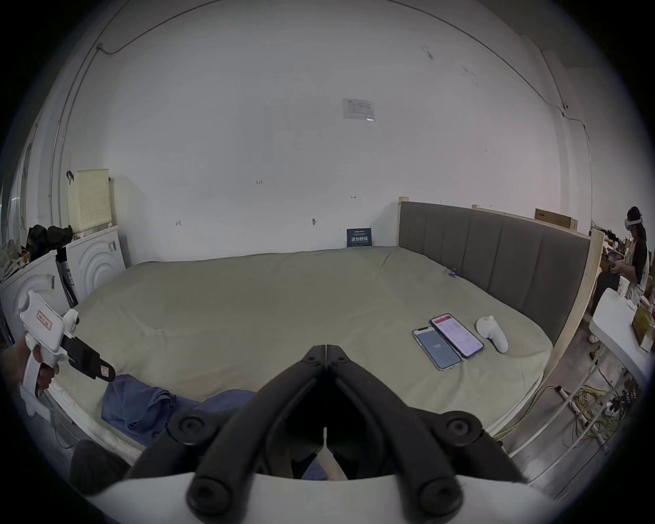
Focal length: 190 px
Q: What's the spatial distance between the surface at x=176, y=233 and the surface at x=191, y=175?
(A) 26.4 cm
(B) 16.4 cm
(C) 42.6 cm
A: (C)
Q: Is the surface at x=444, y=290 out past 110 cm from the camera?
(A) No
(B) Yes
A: (A)
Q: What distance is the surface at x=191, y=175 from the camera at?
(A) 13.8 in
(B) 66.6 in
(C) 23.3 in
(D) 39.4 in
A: (D)
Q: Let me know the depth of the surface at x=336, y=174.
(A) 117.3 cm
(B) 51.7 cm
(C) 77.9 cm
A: (A)
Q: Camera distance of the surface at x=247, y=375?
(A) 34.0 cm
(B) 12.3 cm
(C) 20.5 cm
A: (A)
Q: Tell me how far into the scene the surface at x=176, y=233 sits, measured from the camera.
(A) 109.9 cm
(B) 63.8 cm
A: (A)
